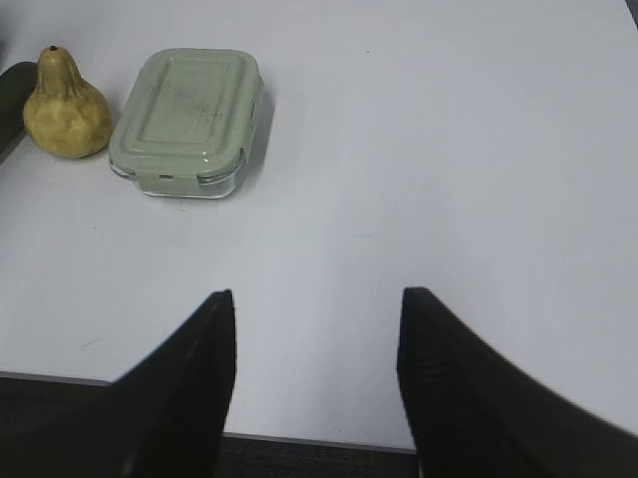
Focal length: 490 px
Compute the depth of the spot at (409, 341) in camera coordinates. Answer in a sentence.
The camera sees the spot at (409, 341) at a depth of 11.1 cm.
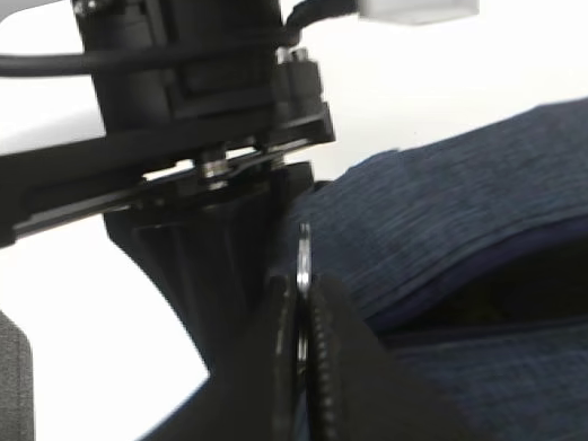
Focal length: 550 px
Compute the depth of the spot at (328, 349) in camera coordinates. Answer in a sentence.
The camera sees the spot at (328, 349) at a depth of 8.7 cm.
